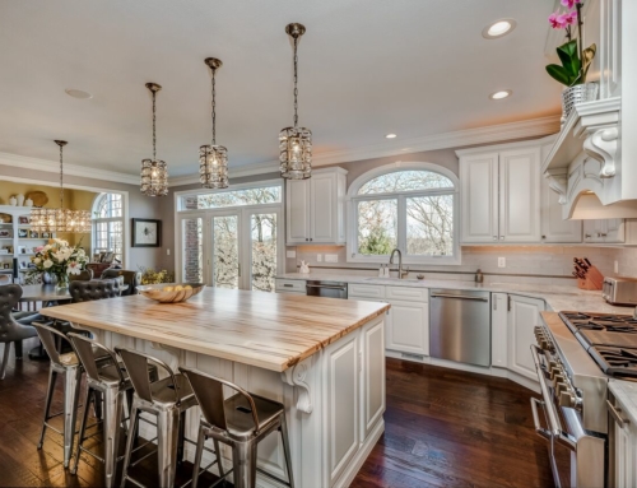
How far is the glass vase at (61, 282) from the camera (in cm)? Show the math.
Endpoints: (62, 273), (62, 290)
True size ≈ 21.5 cm
Apparent size = 290 − 273 = 17 px
Focal length ≈ 320 px
Depth = focal length × true size / apparent size = 320 × 21.5 / 17 = 404.7 cm
